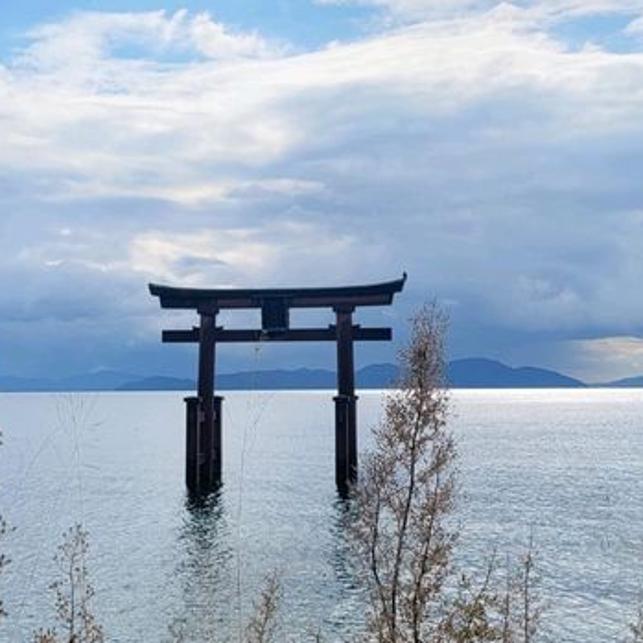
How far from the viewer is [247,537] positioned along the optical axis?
30768 mm

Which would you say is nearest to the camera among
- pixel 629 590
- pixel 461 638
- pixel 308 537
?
pixel 461 638

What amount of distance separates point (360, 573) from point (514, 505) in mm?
36516

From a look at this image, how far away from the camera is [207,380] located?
35818 mm

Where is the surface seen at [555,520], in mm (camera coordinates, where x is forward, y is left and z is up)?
(35012, -8695, -7433)

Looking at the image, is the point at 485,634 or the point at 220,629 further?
the point at 220,629

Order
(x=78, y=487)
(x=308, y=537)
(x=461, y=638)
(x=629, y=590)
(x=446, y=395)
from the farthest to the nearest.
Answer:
1. (x=78, y=487)
2. (x=308, y=537)
3. (x=629, y=590)
4. (x=446, y=395)
5. (x=461, y=638)

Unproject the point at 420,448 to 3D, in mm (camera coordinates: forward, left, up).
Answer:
(4278, -451, -582)

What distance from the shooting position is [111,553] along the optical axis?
28.0m

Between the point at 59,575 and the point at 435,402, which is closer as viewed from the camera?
the point at 435,402

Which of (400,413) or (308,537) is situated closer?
(400,413)

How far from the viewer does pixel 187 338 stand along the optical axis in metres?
37.2

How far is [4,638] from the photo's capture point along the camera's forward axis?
59.7ft

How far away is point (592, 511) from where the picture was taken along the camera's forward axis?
3798 cm

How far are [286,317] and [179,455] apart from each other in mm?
38644

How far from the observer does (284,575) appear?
80.6 ft

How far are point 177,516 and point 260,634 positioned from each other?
32107 mm

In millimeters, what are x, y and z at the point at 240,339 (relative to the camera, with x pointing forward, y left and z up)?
(36727, 3173, -752)

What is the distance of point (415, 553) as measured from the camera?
4136 mm

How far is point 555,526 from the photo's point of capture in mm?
33602

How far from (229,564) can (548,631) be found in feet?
33.1

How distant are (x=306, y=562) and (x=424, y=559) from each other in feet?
76.3

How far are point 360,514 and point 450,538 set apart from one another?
20.5 inches
